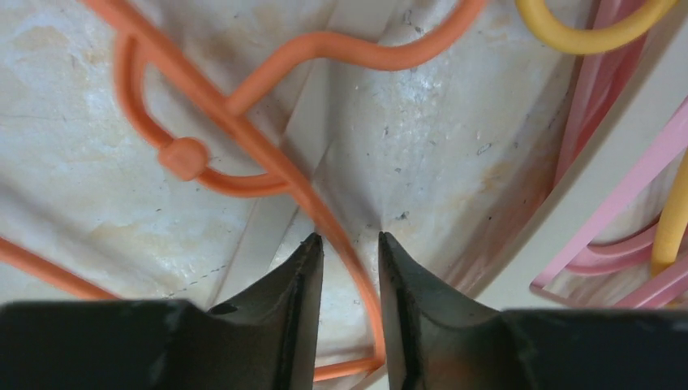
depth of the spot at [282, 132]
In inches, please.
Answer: 4.9
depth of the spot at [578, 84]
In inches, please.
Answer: 5.0
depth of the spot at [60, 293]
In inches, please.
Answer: 5.9
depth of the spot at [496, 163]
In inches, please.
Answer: 5.6
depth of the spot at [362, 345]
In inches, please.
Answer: 7.8
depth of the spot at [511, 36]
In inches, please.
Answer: 4.6
